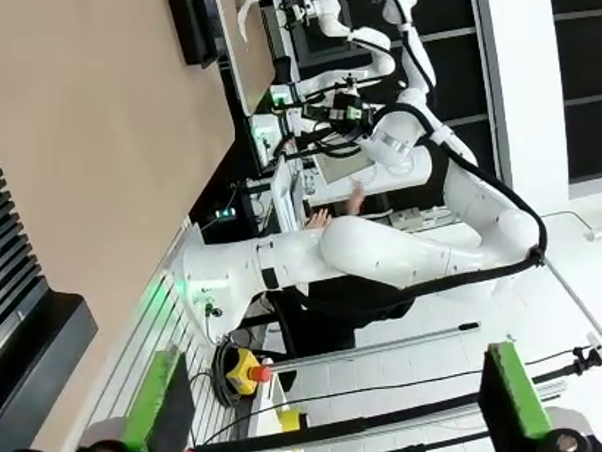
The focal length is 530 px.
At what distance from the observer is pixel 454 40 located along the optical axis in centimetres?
471.2

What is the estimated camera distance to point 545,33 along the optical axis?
14.361 feet

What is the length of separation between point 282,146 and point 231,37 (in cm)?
50.3

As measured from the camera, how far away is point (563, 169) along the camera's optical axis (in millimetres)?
4945

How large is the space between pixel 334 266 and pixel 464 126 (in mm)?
4478

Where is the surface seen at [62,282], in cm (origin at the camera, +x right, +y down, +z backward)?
(-19.0, 4.6, -39.4)

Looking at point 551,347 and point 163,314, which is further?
point 551,347

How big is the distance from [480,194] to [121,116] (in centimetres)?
79.5

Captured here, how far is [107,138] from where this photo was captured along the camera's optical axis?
0.524 m

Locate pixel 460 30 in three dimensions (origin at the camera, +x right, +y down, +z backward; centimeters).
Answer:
(149.5, -186.1, -465.7)

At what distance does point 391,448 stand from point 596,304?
1951 millimetres

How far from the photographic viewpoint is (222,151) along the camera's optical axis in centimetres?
99.4

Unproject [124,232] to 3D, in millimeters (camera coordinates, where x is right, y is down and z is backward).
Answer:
(-181, 7, -526)

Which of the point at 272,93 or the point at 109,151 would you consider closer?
the point at 109,151

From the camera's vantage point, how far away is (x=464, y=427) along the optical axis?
3.360 m

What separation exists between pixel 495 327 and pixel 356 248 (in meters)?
3.380

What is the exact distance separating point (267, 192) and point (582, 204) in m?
4.144

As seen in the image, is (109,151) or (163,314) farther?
(163,314)

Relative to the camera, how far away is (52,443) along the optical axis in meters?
0.319

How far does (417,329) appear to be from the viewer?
422.8cm

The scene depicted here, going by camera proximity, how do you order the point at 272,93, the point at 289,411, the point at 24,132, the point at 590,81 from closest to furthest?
the point at 24,132, the point at 289,411, the point at 272,93, the point at 590,81

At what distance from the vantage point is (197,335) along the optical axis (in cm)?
101.3

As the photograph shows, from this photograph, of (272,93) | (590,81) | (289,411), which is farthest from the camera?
(590,81)
